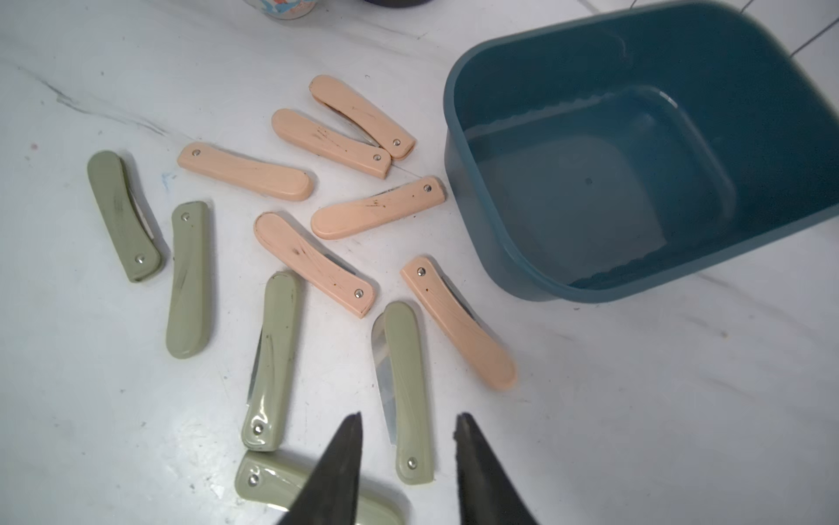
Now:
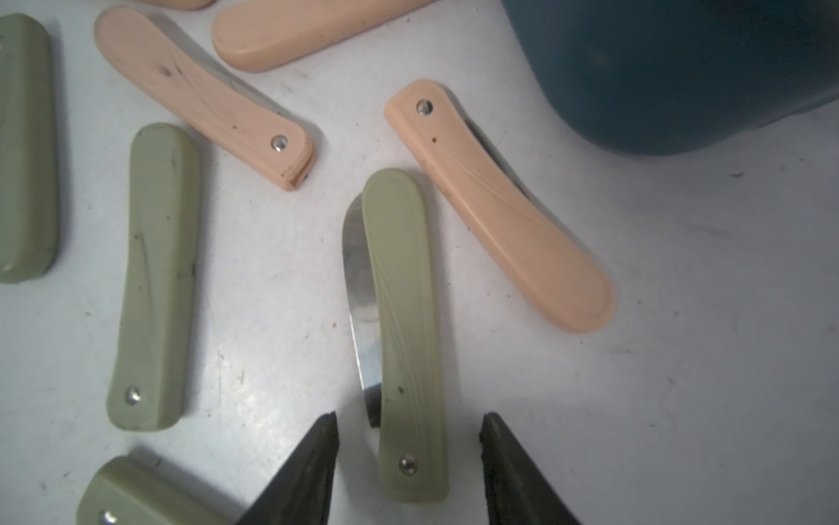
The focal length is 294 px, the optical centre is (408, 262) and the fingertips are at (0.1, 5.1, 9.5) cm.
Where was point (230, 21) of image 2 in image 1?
[324, 217]
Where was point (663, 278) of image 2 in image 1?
[543, 362]
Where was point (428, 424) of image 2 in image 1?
[421, 440]
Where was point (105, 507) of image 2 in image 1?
[251, 474]
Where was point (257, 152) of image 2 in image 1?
[346, 297]
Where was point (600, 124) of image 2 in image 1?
[508, 287]
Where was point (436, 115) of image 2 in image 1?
[427, 276]
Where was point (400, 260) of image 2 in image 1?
[407, 351]
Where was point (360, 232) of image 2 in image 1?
[386, 334]
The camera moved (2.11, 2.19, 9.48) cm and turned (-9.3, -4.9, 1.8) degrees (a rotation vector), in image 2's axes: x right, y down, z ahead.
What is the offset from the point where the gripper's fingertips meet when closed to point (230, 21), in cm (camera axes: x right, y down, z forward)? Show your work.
Match in image 1: (324, 217)
Lens distortion: small
With the camera's turn undone = (324, 217) rotated by (9.3, 4.9, -1.8) degrees = (346, 170)
Parallax in y = 170 - 21 = 149 px
Pixels from centre = 170 - 262 = -92 px
Depth = (focal length * move down - pixels from centre * move ahead) / parallax = (294 * 2.19 - (-92) * 9.48) / 149 = (643.86 - (-872.16)) / 149 = 1516.02 / 149 = 10.2 cm
Right of the camera ≈ -6.2 cm
Down from the camera ≈ -7.8 cm
From the fingertips = (right, down, depth) - fingertips = (-6.2, -7.8, 10.2) - (0.1, 5.1, 9.5) = (-6.3, -12.9, 0.7) cm
Between the fingers? no
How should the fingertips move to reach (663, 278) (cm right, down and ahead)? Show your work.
Match in image 1: (543, 362)
Lens distortion: small
With the camera's turn undone = (543, 362) rotated by (9.3, 4.9, -1.8) degrees = (571, 310)
Parallax in x = 571 - 663 = -92 px
Pixels from centre = 571 - 408 = 163 px
Depth = (focal length * move right - pixels from centre * move ahead) / parallax = (294 * 2.11 - 163 * 9.48) / (-92) = (620.34 - 1545.24) / (-92) = -924.9 / (-92) = 10.1 cm
Right of the camera = (x - centre x) * depth / focal length = (663 - 408) * 10.1 / 294 = 8.8 cm
Down from the camera = (y - centre y) * depth / focal length = (278 - 262) * 10.1 / 294 = 0.5 cm
From the fingertips = (right, down, depth) - fingertips = (8.8, 0.5, 10.1) - (0.1, 5.1, 9.5) = (8.7, -4.6, 0.6) cm
Between the fingers? no
